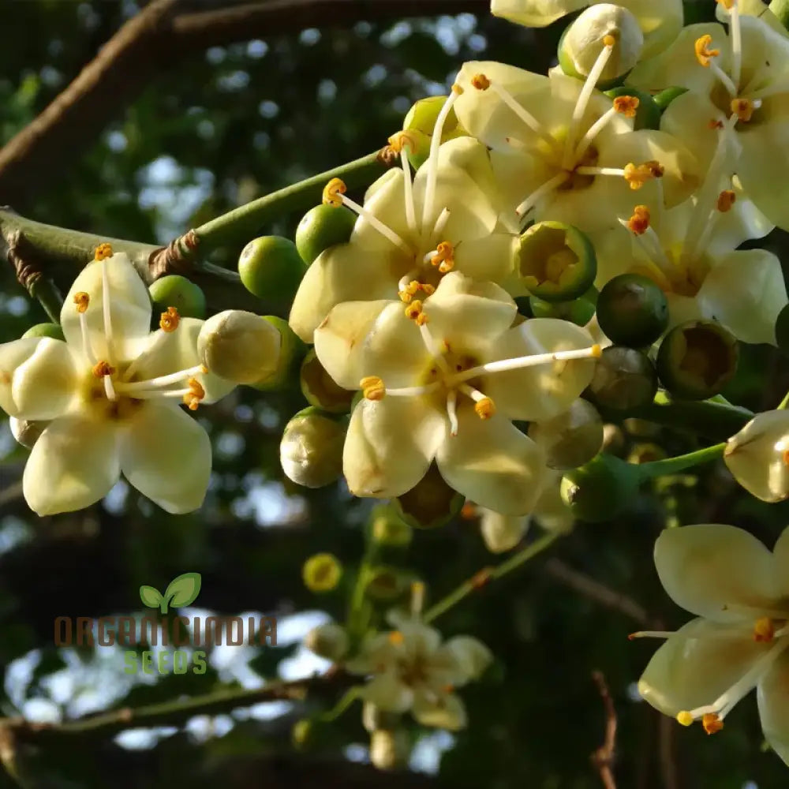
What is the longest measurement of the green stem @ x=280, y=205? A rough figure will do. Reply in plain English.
From one end to the other, the green stem @ x=280, y=205 is roughly 16 mm.
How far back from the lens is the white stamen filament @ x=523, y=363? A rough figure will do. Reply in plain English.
The distance from the camera to the white stamen filament @ x=523, y=363 is 104 mm.
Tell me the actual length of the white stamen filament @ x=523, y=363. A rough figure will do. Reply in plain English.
At full length, the white stamen filament @ x=523, y=363 measures close to 11 mm.
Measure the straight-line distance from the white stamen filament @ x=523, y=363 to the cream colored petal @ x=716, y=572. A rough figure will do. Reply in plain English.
The distance of the white stamen filament @ x=523, y=363 from the cream colored petal @ x=716, y=572 is about 24 mm.
